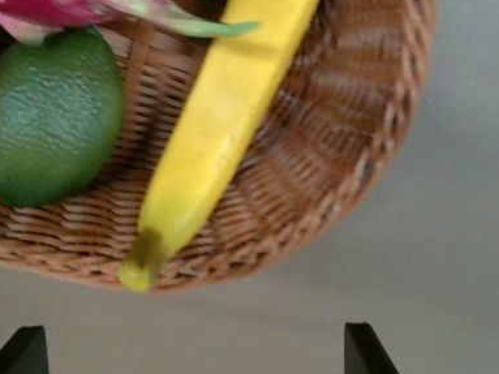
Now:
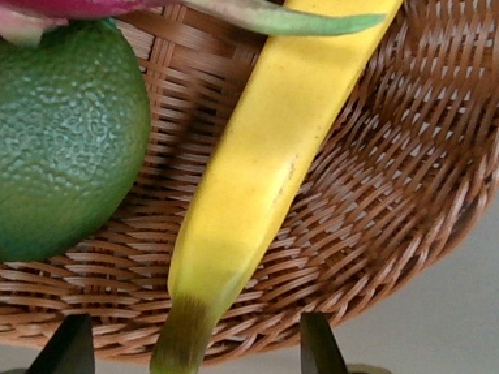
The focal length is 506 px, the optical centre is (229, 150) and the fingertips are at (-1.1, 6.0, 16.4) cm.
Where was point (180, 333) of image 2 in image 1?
[141, 251]
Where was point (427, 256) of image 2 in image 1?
[341, 207]
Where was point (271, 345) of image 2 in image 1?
[220, 278]
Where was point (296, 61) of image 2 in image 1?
[233, 57]
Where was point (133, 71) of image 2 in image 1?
[111, 64]
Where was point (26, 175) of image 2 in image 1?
[33, 137]
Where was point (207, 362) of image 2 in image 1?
[171, 288]
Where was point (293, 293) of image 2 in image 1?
[238, 238]
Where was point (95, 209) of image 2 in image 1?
[83, 165]
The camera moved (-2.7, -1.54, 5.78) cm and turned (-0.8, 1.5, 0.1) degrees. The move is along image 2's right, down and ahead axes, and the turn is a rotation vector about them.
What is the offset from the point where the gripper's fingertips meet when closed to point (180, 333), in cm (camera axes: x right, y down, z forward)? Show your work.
Same point in image 1: (141, 251)
Lens distortion: small
With the camera's turn undone = (141, 251) rotated by (0.8, -1.5, -0.1) degrees = (128, 244)
Parallax in y = 244 - 333 = -89 px
Pixels from centre = 244 - 150 = 94 px
Depth = (focal length * move down - pixels from centre * move ahead) / parallax = (506 * (-1.54) - 94 * 5.78) / (-89) = (-779.24 - 543.32) / (-89) = -1322.56 / (-89) = 14.9 cm
Right of the camera = (x - centre x) * depth / focal length = (180 - 229) * 14.9 / 506 = -1.4 cm
Down from the camera = (y - centre y) * depth / focal length = (333 - 150) * 14.9 / 506 = 5.4 cm
Offset = (right, down, depth) - fingertips = (-1.4, 5.4, 14.9) - (-1.1, 6.0, 16.4) = (-0.3, -0.6, -1.5) cm
Would closing now pinch that exact spot? yes
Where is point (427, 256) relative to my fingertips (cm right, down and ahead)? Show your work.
Same point in image 1: (341, 207)
Lens distortion: small
With the camera's turn undone = (341, 207) rotated by (0.8, -1.5, -0.1) degrees = (327, 199)
Parallax in x = 327 - 427 = -100 px
Pixels from centre = 327 - 229 = 98 px
Depth = (focal length * move right - pixels from centre * move ahead) / parallax = (506 * (-2.7) - 98 * 5.78) / (-100) = (-1366.2 - 566.44) / (-100) = -1932.64 / (-100) = 19.3 cm
Right of the camera = (x - centre x) * depth / focal length = (427 - 229) * 19.3 / 506 = 7.6 cm
Down from the camera = (y - centre y) * depth / focal length = (256 - 150) * 19.3 / 506 = 4.0 cm
Offset = (right, down, depth) - fingertips = (7.6, 4.0, 19.3) - (-1.1, 6.0, 16.4) = (8.7, -2.0, 2.9) cm
Would closing now pinch that exact spot? no
